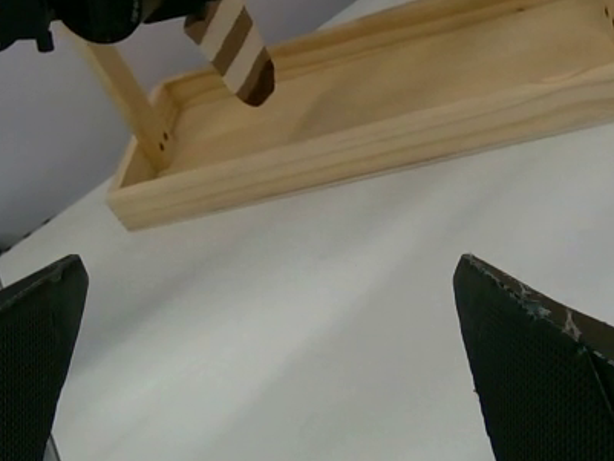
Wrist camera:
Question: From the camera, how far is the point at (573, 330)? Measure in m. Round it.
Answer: 0.10 meters

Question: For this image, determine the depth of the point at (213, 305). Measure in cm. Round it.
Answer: 55 centimeters

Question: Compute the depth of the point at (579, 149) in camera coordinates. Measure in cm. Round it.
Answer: 52 centimeters

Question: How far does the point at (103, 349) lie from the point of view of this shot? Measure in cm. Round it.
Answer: 56 centimeters

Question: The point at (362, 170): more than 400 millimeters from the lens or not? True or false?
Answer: true

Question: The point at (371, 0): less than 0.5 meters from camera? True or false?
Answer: false

